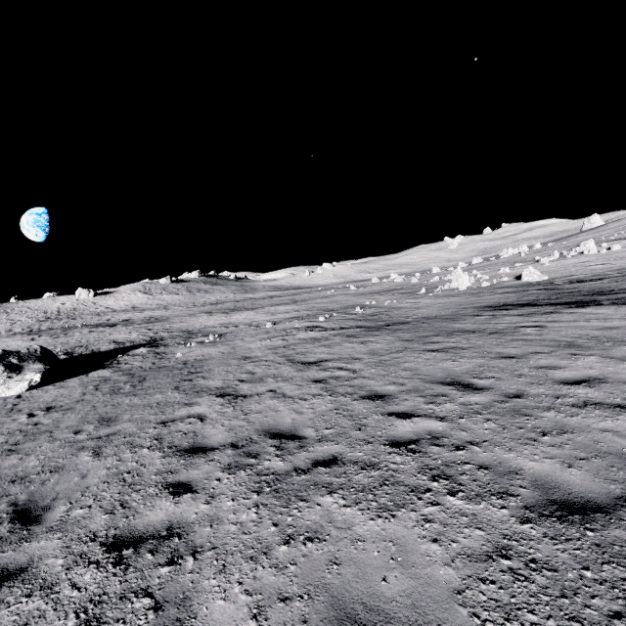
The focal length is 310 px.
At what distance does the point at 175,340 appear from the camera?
77.8 feet

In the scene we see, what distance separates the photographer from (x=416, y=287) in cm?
3716

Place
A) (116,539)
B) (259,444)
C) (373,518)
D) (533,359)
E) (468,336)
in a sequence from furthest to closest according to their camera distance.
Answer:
(468,336)
(533,359)
(259,444)
(116,539)
(373,518)

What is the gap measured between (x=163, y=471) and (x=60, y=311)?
73257mm

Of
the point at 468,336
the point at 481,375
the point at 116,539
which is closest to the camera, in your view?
the point at 116,539

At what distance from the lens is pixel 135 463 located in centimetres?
598

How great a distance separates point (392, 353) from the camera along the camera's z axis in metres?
10.7

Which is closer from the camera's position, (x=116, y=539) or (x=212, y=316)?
(x=116, y=539)

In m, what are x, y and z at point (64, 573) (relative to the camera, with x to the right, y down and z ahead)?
(-2.89, 3.03, 3.63)

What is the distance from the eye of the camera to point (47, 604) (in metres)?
3.26

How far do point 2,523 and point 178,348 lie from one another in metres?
16.1

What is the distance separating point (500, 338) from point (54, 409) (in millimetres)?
15536

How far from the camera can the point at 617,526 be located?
10.3 feet

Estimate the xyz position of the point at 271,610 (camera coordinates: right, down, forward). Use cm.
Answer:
(-38, 270, 284)

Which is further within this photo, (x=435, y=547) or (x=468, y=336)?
(x=468, y=336)

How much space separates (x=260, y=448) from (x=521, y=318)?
487 inches

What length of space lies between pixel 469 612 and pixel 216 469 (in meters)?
4.02

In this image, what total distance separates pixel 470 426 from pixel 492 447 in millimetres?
664

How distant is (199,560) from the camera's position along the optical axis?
3.51 metres

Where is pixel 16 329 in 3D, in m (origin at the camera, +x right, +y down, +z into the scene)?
(-45.76, 2.49, 48.25)

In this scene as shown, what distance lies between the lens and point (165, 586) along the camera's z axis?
3256 mm

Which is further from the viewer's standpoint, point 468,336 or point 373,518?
point 468,336

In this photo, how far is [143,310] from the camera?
57.8m
